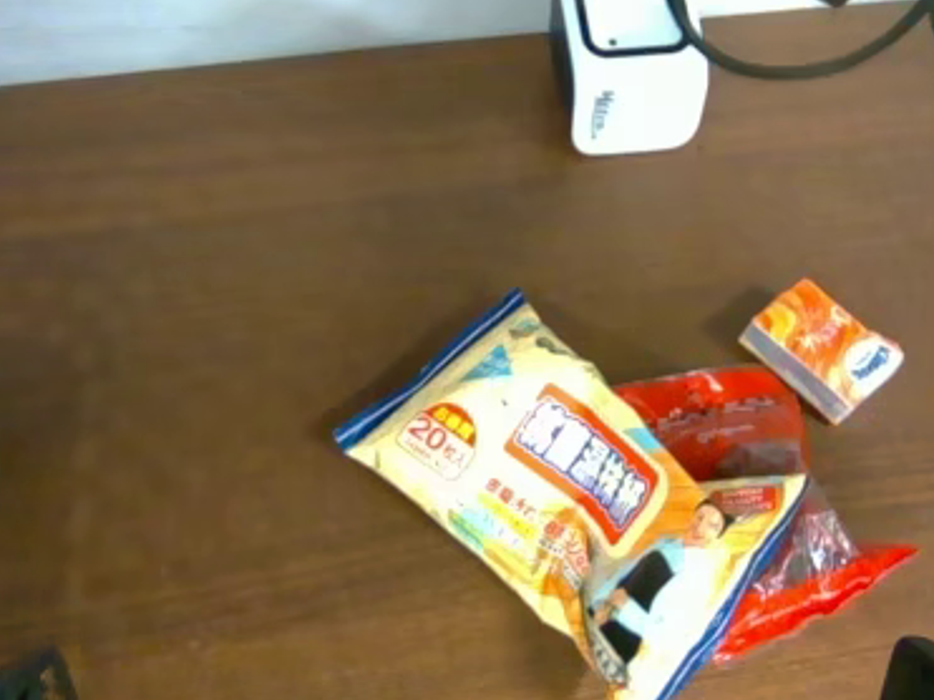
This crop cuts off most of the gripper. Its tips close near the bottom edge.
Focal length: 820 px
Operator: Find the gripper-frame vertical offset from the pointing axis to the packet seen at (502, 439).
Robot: Down 12.4 centimetres.
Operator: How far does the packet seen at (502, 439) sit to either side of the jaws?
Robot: Right 0.8 centimetres.
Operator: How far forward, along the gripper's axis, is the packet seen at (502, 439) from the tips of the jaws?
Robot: 28.6 centimetres.
